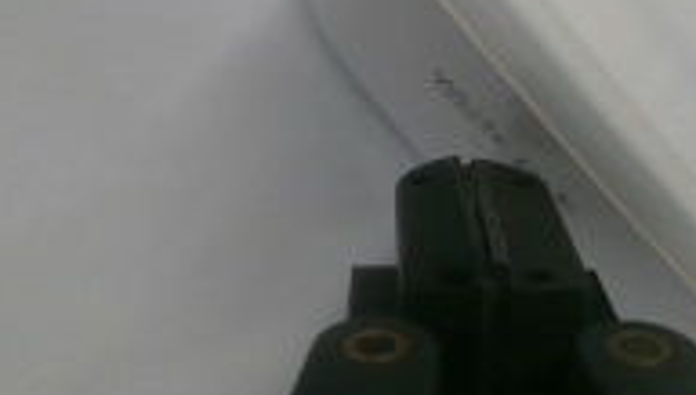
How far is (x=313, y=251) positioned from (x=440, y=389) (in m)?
0.063

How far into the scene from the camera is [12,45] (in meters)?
0.129

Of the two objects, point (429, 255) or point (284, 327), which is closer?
point (429, 255)

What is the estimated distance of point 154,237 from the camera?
12.9 centimetres

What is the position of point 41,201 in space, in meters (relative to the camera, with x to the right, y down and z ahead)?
(-0.047, 0.001, 0.127)

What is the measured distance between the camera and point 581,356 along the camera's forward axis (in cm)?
7.4

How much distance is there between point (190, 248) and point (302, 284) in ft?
0.063

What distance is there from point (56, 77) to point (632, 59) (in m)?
0.102

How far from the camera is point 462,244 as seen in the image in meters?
0.092

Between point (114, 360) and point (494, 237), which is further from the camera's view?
point (114, 360)

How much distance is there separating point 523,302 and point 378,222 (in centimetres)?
5.7

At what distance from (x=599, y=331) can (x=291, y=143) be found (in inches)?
2.80

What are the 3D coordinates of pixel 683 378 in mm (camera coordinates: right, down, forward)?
(31, 17, 69)

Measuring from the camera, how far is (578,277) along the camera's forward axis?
8.3 cm

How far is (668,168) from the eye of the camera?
0.456ft

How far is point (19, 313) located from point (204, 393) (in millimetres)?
31

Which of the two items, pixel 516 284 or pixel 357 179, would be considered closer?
pixel 516 284

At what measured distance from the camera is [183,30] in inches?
5.29

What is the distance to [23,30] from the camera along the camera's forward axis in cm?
13.0

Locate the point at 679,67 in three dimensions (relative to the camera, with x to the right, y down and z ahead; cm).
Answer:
(6.5, -2.5, 15.0)

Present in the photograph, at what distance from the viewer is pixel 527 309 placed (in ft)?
0.269
